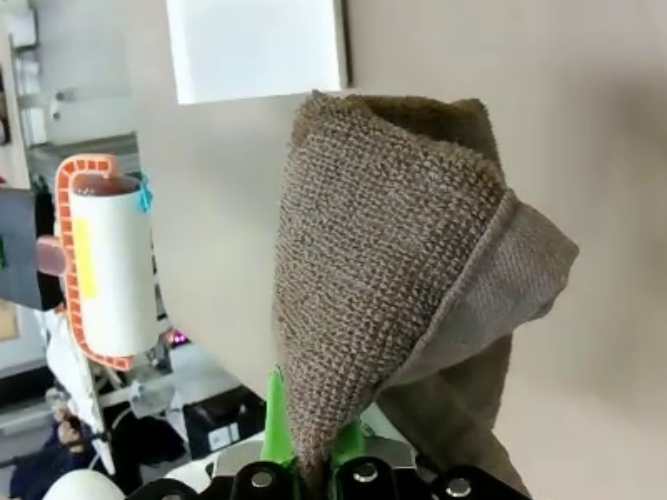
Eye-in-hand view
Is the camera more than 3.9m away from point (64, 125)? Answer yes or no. No
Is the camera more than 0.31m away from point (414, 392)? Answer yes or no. No
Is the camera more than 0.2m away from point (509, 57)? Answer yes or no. Yes
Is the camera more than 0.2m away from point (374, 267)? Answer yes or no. No
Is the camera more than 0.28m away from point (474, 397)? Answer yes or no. No
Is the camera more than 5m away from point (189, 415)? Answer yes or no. No
